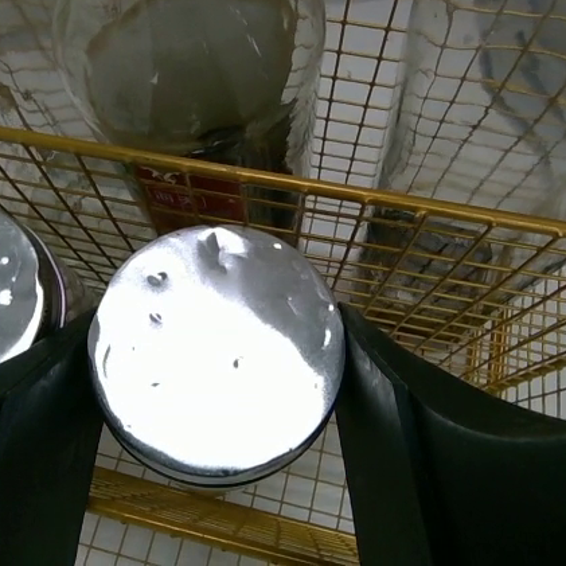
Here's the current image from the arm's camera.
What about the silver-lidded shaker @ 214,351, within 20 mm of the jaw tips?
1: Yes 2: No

2: No

